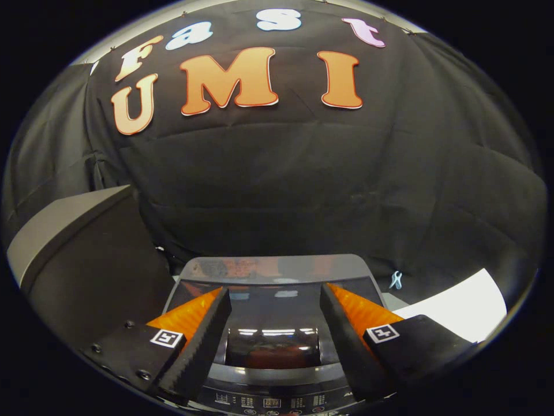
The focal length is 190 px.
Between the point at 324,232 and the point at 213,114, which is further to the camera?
the point at 324,232

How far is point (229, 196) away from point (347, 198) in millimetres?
509

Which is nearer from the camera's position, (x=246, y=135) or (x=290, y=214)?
(x=246, y=135)

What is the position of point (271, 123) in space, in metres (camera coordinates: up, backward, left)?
(0.359, -0.622, 0.019)

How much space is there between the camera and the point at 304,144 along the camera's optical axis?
0.665 m

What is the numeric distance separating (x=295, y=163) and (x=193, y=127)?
0.445m

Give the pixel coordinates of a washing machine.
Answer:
(274, 277)

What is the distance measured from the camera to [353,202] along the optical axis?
782 millimetres

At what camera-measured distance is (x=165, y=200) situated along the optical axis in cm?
80.2

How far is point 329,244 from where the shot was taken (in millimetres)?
893

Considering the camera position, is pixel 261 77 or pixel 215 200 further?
pixel 215 200

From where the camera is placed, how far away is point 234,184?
0.747m

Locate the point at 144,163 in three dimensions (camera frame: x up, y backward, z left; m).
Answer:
(0.249, -0.697, 0.632)

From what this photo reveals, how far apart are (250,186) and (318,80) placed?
57.0 centimetres

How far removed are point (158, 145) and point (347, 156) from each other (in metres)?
0.805

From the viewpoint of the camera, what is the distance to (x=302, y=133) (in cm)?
64.2

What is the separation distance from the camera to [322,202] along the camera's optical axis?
0.783 m

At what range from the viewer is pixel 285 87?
54.6 centimetres
